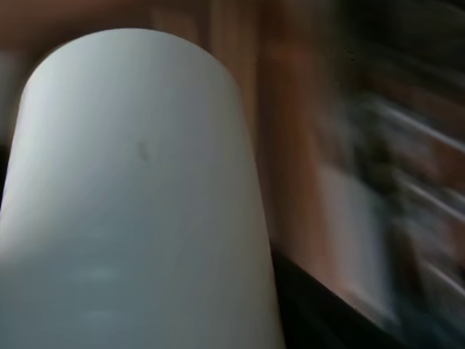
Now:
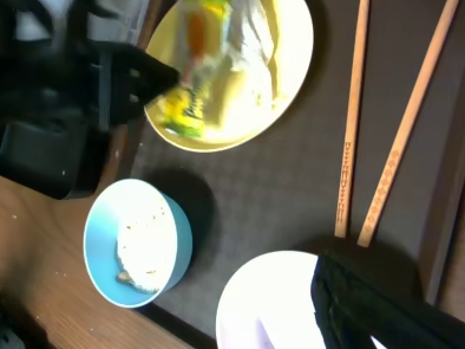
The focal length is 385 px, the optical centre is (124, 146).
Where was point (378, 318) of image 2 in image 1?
on the gripper
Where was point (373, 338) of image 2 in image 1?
on the gripper
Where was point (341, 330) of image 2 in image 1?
on the gripper
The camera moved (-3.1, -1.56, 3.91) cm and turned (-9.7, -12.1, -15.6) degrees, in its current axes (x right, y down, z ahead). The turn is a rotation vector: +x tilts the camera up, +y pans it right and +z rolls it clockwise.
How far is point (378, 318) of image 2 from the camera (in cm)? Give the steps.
In image 1: it moves with the camera, so can't triangulate
Depth ≈ 6.8 cm
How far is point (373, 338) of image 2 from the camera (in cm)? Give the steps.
In image 1: it moves with the camera, so can't triangulate
Depth ≈ 7.0 cm
